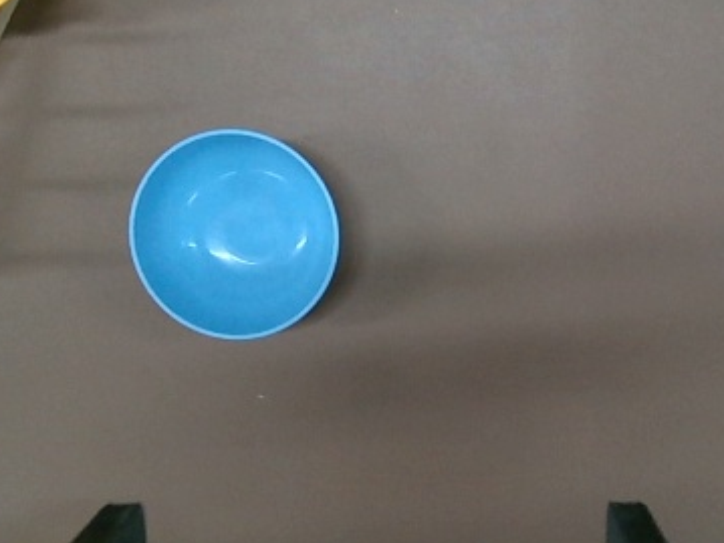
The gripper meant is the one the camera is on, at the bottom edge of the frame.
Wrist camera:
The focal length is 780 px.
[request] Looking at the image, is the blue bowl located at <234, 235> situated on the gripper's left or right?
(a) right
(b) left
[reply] (b) left
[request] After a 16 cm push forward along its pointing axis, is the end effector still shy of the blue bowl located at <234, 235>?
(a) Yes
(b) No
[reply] (a) Yes
